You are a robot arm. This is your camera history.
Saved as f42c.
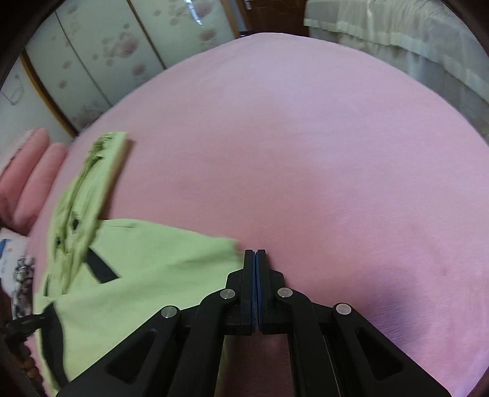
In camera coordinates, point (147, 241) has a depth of 15.0 centimetres.
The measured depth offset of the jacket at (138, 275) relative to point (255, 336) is 4.2 centimetres.
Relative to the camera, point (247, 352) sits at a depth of 8.5 centimetres.
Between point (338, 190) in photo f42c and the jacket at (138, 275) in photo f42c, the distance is 17.1 centimetres.
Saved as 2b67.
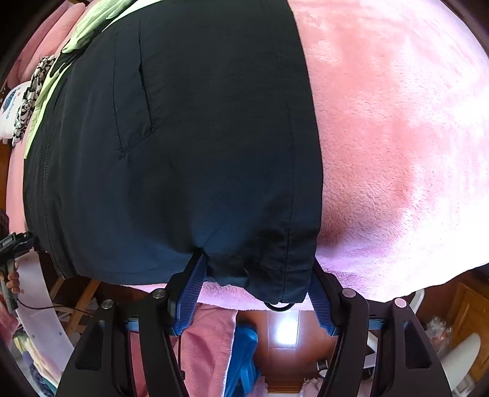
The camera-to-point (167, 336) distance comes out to 5.3 centimetres.
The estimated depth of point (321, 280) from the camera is 8.4 centimetres.
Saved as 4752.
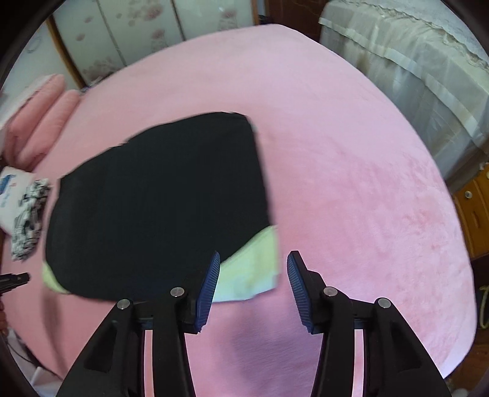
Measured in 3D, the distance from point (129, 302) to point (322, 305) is 9.2 centimetres.
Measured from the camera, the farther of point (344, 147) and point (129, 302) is point (344, 147).
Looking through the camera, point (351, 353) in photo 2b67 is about 4.1 centimetres away.
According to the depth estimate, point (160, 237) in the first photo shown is 14.6 centimetres from the camera.
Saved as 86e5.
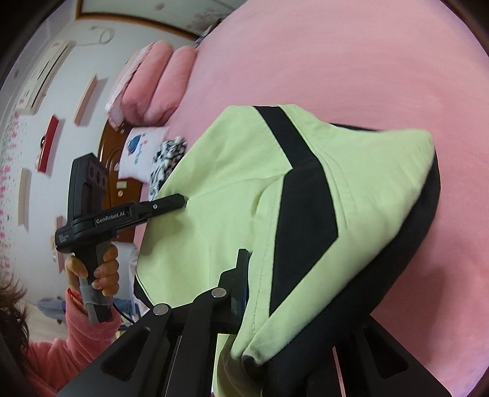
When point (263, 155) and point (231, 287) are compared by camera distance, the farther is point (263, 155).
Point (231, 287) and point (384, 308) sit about 15.5 centimetres from each other.
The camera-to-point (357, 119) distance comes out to 16.8 centimetres.
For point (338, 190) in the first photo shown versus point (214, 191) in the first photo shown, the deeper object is point (214, 191) in the first photo shown.
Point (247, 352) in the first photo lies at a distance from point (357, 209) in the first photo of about 11.2 centimetres.
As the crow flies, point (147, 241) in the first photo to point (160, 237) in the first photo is 1.9 centimetres.
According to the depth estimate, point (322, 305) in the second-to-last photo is 7.3 centimetres from the camera.
